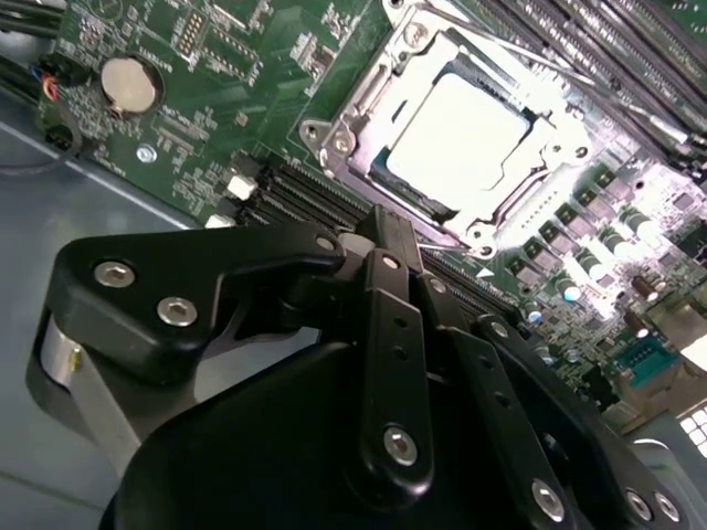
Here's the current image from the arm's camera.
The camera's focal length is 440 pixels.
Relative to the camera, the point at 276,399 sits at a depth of 7 cm.
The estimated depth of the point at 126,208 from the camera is 18 cm.
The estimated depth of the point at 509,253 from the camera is 20 cm.
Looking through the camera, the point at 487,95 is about 16 cm away.
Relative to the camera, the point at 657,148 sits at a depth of 17 cm.
